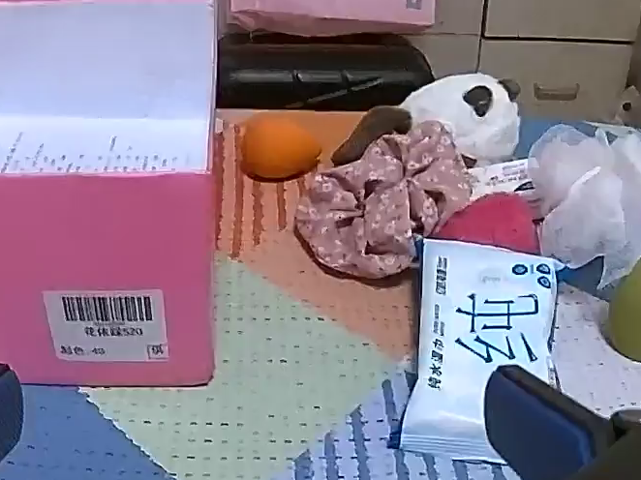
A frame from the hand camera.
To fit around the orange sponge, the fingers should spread 2.3 inches.
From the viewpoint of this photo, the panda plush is 17.1 inches away.
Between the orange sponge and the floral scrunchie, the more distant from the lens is the orange sponge.
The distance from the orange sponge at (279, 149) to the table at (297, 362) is 6.9 inches.
